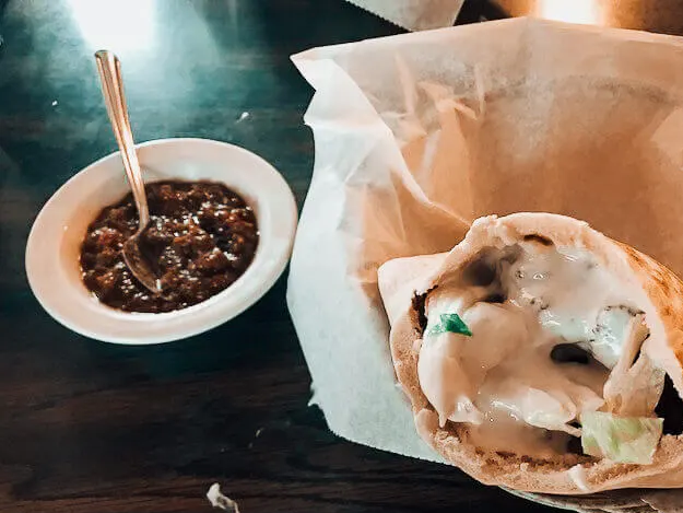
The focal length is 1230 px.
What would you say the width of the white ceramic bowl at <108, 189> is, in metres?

Around 0.123 m

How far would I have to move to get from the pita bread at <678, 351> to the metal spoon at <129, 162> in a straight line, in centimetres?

Around 27.8 cm

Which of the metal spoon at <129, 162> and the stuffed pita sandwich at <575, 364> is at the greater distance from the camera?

The metal spoon

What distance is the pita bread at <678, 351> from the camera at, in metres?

Around 0.410 m

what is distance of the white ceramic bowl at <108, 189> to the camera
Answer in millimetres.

Around 573 mm

